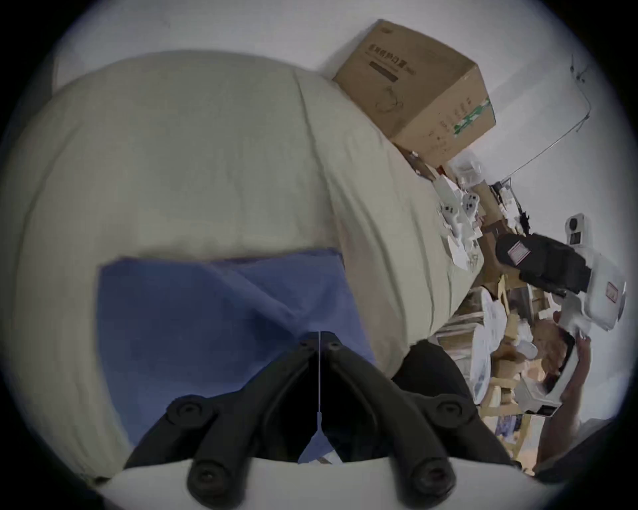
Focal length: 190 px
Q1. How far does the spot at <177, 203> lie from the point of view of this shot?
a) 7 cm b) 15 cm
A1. b)

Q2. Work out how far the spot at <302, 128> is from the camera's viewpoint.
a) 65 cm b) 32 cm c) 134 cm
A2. b)

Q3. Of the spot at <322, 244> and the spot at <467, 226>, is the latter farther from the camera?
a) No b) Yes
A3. b)

